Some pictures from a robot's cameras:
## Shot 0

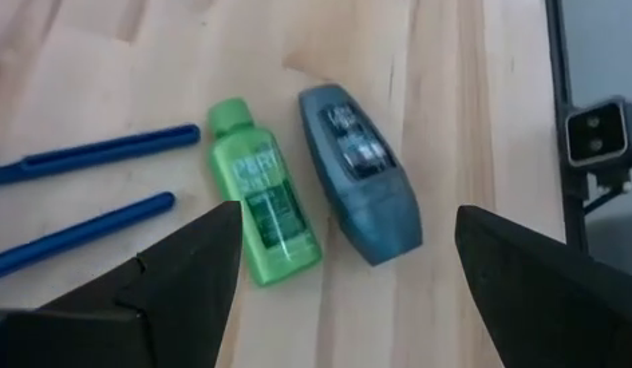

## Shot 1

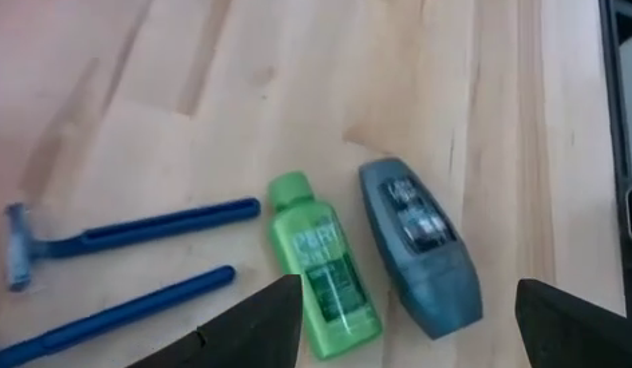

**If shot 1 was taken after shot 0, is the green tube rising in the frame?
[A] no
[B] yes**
[A] no

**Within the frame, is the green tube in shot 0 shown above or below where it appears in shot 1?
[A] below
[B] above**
[B] above

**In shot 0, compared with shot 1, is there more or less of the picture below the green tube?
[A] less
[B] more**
[B] more

